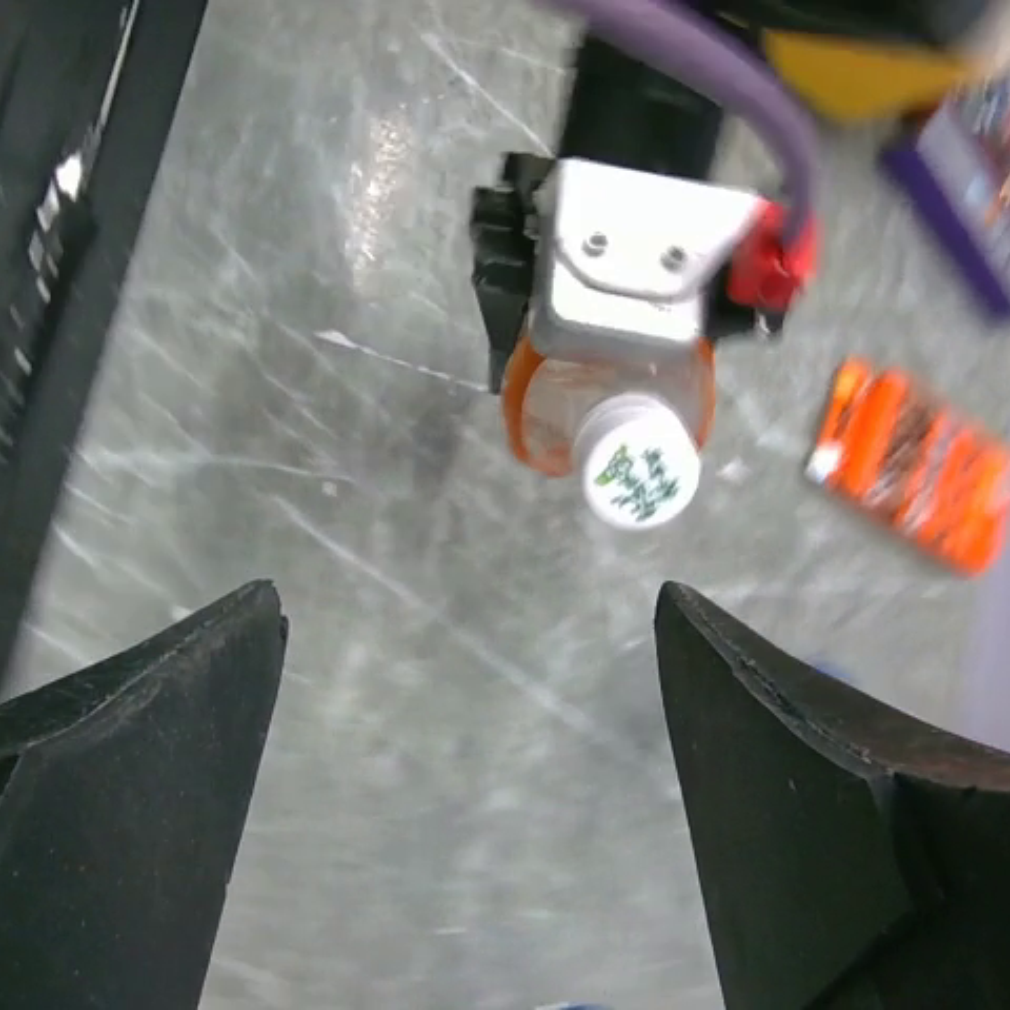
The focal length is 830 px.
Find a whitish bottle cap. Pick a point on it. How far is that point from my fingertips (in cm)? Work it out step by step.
Where the fingertips would meet: at (466, 603), depth ~ 14.9 cm
Whitish bottle cap: at (636, 453), depth ~ 19.9 cm
Forward = object depth - fingertip depth = 19.9 - 14.9 = 5.0 cm
Right of the fingertips ~ 3.9 cm
Down from the fingertips ~ -3.0 cm
Straight-line distance = sqrt(forward**2 + right**2 + down**2) = sqrt(5.0**2 + 3.9**2 + (-3.0)**2) = 7.0 cm
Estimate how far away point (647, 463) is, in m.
0.20
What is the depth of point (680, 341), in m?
0.21
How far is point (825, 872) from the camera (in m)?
0.07
